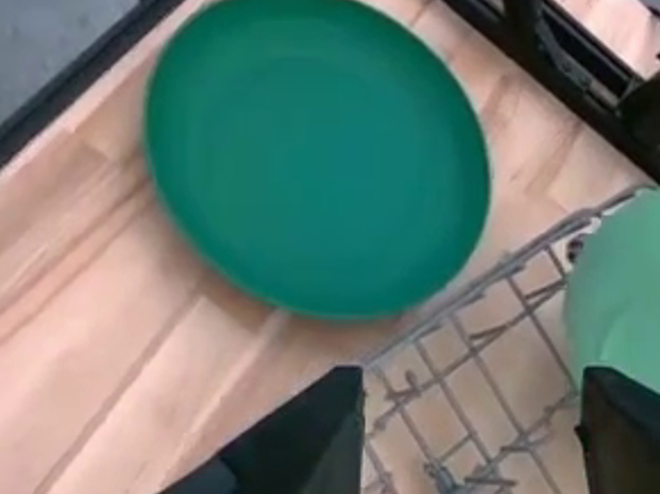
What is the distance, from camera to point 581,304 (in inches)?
15.61

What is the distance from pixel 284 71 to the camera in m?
0.547

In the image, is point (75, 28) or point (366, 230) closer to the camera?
point (366, 230)

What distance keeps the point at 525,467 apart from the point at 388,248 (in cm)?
18.6

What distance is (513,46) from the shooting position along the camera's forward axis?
634 mm

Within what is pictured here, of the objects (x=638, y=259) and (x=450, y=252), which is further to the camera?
(x=450, y=252)

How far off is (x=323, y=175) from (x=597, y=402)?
1.461ft

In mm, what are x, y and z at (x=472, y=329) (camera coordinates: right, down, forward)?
(107, 62, 539)

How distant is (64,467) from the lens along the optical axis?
16.60 inches

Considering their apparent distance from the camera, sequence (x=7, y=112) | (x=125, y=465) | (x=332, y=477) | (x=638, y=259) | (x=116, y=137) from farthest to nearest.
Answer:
(x=7, y=112) → (x=116, y=137) → (x=125, y=465) → (x=638, y=259) → (x=332, y=477)

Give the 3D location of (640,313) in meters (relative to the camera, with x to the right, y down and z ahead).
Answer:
(0.158, 0.034, 0.359)

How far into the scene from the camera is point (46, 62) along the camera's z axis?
1.307 metres

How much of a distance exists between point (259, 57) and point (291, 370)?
224 mm

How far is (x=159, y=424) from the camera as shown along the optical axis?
44.6 centimetres

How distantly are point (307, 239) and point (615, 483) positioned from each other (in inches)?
16.87

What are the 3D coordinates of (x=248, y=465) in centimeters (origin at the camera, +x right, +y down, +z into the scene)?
(-0.8, 2.1, 7.2)

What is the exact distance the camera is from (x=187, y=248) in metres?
0.489

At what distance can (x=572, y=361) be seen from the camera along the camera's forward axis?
0.412m

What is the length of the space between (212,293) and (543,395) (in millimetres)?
255

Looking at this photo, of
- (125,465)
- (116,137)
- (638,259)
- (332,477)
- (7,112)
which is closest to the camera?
(332,477)

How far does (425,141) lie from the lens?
0.561 m

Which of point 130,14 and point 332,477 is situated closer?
point 332,477

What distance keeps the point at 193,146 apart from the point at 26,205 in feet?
0.360
